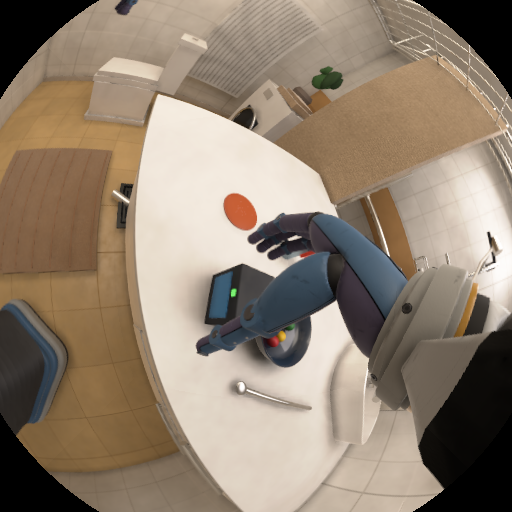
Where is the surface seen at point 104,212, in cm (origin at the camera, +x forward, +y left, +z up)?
(78.9, 90.1, 25.9)

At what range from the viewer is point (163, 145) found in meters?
0.313

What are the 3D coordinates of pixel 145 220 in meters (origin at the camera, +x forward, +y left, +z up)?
(0.259, 0.184, 0.059)

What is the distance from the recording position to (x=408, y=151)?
583 millimetres

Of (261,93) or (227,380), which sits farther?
(261,93)

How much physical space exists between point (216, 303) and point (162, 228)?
0.510 ft

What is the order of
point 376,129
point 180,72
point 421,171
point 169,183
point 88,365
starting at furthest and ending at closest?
point 421,171
point 180,72
point 376,129
point 88,365
point 169,183

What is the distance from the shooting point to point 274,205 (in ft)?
1.730

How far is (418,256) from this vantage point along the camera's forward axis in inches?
44.49

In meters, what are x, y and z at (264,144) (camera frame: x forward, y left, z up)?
(0.622, -0.034, 0.441)

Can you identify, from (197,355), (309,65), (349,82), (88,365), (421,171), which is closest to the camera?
(197,355)

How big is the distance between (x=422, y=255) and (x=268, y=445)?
67.30 inches

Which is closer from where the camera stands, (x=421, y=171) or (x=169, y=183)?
(x=169, y=183)

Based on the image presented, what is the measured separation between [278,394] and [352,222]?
1679 mm

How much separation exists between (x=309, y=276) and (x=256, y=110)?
5.685 ft

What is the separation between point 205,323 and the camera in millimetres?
278

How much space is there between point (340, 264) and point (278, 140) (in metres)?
1.434

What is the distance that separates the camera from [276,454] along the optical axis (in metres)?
0.259

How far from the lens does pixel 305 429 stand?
348 mm

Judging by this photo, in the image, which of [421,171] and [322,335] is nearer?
[322,335]

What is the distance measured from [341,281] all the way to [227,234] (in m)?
0.319

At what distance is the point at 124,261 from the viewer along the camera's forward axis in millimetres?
830

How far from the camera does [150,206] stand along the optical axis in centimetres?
27.0
